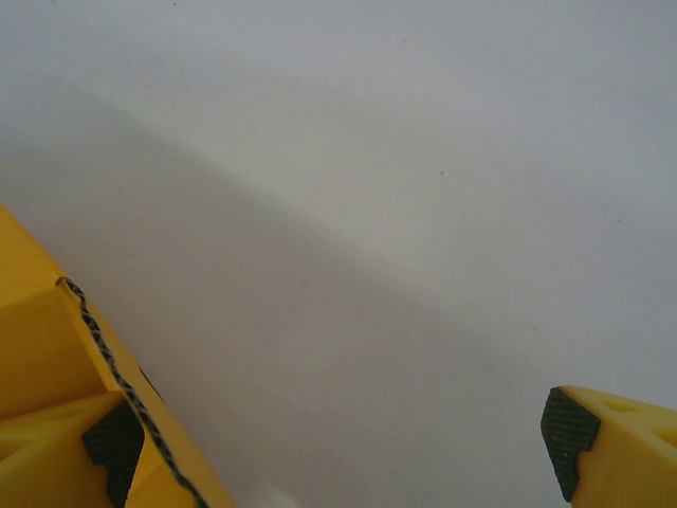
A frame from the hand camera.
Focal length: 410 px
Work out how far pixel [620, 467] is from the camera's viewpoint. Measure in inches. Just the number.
2.8
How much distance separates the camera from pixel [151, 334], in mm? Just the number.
188
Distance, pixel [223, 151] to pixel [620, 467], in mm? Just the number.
223
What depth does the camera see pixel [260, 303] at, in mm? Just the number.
196
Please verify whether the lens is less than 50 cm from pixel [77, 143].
yes
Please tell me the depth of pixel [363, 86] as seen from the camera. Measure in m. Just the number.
0.263
